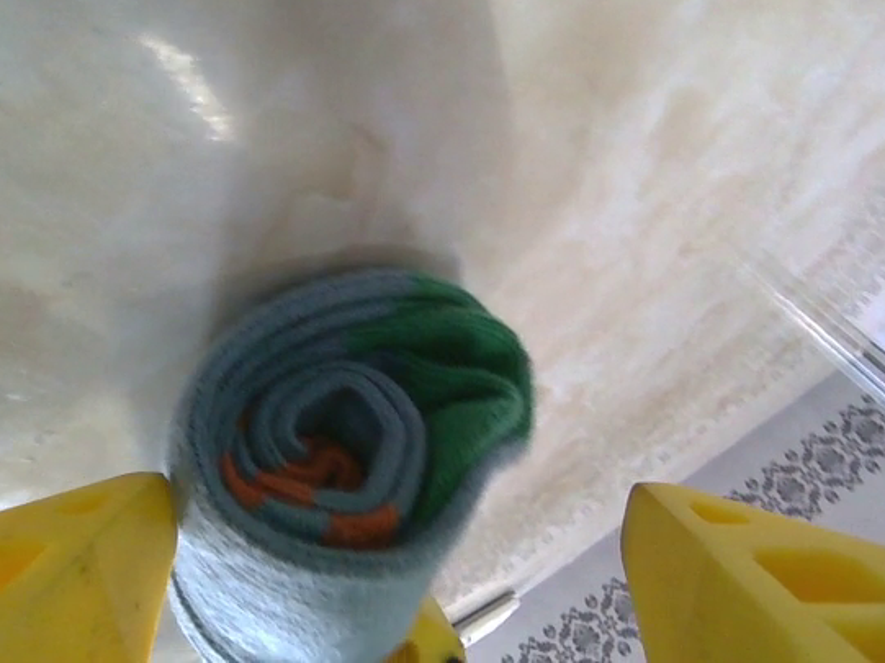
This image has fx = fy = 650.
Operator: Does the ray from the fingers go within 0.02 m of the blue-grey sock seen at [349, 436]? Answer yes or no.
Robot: Yes.
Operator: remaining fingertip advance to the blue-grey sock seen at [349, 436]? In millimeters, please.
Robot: 19 mm.
